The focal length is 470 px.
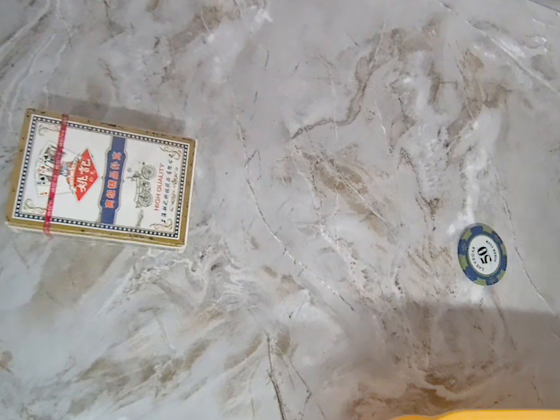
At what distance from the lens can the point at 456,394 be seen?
0.302m

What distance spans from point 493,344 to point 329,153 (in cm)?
16.6

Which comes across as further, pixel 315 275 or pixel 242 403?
pixel 315 275

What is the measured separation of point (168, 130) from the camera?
11.18 inches

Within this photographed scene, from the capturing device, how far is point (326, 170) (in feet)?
1.014

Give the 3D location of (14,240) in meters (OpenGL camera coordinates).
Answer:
(-0.139, -0.015, -0.248)

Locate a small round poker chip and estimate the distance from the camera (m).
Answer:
(481, 254), 0.327 m

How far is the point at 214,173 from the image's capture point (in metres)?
0.287

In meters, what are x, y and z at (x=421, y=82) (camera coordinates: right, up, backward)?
(0.105, 0.087, -0.346)

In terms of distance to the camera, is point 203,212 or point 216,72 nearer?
point 203,212

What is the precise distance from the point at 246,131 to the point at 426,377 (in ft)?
0.611

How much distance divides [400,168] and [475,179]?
62 millimetres

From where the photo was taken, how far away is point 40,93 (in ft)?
0.877

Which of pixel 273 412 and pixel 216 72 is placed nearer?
pixel 273 412

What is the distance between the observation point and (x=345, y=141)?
1.042 feet

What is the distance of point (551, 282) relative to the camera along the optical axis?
0.343 m

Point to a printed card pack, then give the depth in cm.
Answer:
(103, 179), 24.9 cm

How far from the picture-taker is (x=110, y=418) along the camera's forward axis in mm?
244

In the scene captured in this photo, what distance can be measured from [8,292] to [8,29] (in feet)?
0.453
